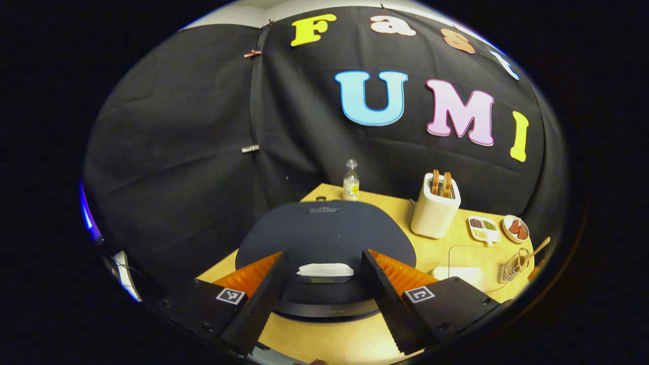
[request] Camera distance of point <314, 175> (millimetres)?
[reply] About 855 mm.
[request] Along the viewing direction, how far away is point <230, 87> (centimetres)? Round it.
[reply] 60 cm.
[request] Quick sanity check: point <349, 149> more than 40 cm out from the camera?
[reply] Yes.
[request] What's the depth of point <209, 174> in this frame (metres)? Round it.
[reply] About 0.65 m from the camera.
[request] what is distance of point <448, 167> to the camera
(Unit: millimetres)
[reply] Point <448, 167> sits about 554 mm away.
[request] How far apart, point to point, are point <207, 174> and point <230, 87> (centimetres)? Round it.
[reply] About 54 cm apart.
